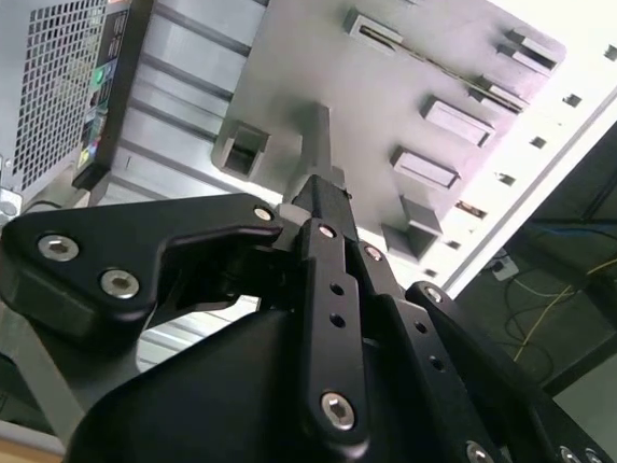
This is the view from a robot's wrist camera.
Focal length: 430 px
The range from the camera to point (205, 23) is 12.4 in.
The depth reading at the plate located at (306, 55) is 12.7 in.
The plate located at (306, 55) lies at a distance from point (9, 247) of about 11.5 in.
